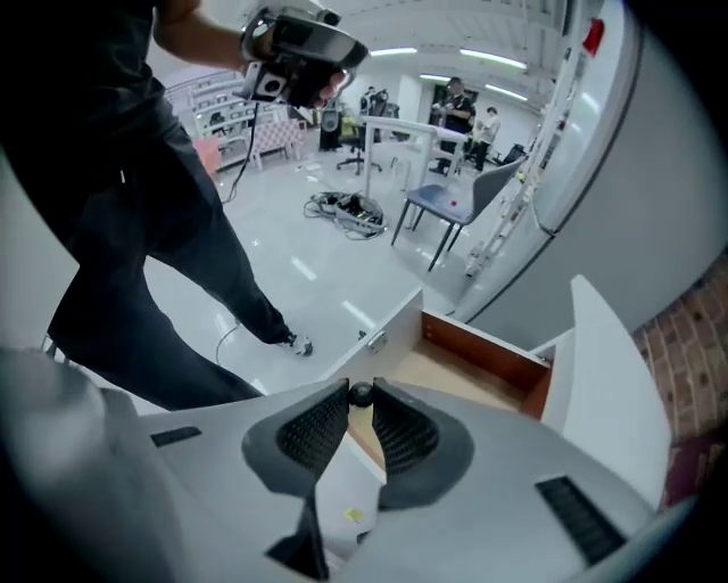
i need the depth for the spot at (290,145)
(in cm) About 235.4 cm
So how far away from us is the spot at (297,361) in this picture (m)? About 0.760 m
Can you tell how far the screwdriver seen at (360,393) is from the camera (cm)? About 10.3 cm
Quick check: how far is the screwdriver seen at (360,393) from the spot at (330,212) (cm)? About 150.0 cm
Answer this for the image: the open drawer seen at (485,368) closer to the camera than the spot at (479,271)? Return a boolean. True
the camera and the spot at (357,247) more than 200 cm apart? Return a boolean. False
